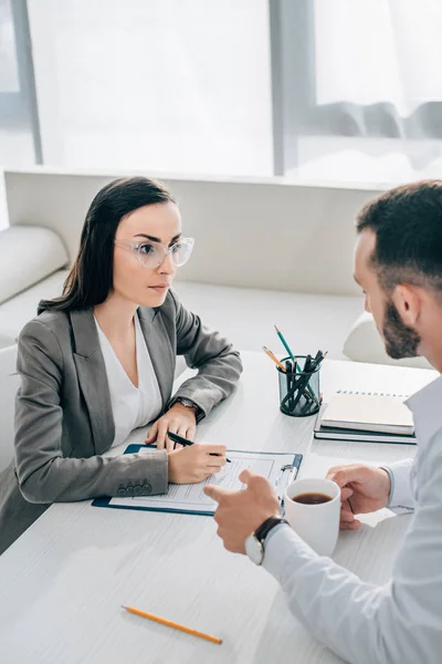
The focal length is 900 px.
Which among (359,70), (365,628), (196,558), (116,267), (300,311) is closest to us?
(365,628)

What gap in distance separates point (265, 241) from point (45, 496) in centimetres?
203

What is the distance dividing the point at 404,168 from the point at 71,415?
257 cm

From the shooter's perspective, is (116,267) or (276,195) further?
(276,195)

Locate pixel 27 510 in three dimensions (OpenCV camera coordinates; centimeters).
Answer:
(-38, 35, 178)

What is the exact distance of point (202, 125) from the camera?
13.8 ft

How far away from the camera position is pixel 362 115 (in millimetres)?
3885

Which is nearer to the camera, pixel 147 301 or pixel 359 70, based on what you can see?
pixel 147 301

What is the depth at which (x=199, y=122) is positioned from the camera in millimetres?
4211

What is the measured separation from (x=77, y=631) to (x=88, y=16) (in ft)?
12.0

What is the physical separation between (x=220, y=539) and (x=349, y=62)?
290 centimetres

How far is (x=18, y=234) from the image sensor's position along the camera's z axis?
368 cm

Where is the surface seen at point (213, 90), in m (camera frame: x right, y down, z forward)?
(-0.03, -1.10, 4.12)

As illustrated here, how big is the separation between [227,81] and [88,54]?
2.41 feet

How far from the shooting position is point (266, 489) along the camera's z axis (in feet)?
4.24

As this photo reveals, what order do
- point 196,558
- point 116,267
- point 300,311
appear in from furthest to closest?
1. point 300,311
2. point 116,267
3. point 196,558

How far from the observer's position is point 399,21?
3678mm

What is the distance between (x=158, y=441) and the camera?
67.9 inches

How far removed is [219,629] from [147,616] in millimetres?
101

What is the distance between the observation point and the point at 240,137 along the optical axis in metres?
4.17

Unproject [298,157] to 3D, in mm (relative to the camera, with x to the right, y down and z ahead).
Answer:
(353, -790, 4098)

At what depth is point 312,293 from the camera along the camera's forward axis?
3.43 metres

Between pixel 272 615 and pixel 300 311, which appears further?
pixel 300 311
